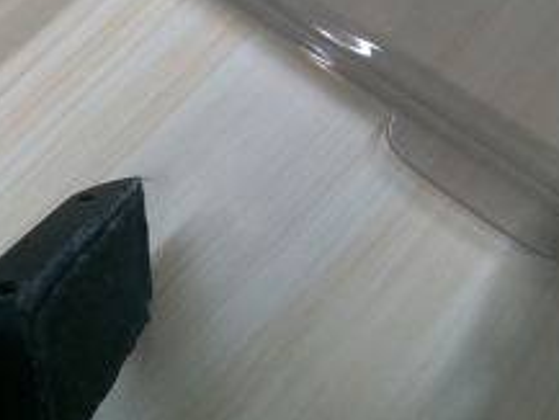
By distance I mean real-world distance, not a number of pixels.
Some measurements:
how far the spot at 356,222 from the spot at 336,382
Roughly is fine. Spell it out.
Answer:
Three centimetres
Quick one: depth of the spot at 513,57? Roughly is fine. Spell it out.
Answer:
Twelve centimetres
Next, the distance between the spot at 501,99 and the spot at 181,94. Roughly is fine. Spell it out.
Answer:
Seven centimetres
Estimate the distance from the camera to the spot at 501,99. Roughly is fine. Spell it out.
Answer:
Twelve centimetres
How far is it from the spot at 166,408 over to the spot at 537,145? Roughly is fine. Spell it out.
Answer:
Nine centimetres
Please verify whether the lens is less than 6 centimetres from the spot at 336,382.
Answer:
No
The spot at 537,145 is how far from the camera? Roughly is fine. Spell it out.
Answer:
Eleven centimetres
